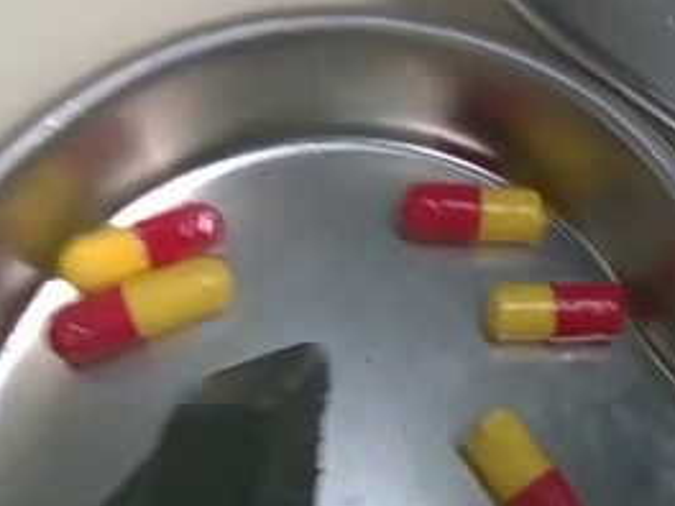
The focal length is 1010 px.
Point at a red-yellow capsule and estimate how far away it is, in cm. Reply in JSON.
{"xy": [103, 325], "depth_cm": 12.2}
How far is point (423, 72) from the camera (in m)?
0.132
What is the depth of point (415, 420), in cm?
12.7
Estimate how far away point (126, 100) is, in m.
0.120
